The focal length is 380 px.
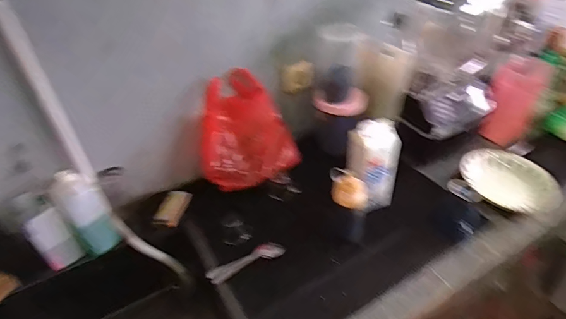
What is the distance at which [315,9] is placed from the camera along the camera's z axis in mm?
1084

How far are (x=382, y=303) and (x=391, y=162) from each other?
12.41 inches

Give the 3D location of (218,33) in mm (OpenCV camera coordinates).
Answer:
(-152, -300, 892)

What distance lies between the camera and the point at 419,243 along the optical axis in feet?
2.99

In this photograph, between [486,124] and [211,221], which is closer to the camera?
[211,221]

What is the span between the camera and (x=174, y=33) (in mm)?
739

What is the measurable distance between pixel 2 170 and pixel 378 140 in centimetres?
81.7

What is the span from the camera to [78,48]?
567 millimetres

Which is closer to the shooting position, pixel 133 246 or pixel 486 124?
pixel 133 246

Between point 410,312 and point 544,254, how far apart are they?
1467 mm

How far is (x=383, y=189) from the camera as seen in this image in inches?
37.00

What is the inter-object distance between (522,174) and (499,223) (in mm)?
175

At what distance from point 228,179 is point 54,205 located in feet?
1.35

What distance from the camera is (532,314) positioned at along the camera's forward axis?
6.108 feet

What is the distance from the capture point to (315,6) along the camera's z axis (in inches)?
42.44

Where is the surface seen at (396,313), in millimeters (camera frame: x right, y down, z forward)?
(228, 310, 762)

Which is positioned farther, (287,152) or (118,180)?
(287,152)

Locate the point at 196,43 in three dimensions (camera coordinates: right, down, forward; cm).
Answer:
(-19.5, -26.0, 84.4)

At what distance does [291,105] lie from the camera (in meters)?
1.12

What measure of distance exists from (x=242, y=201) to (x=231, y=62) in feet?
1.25

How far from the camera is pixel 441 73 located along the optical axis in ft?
3.33
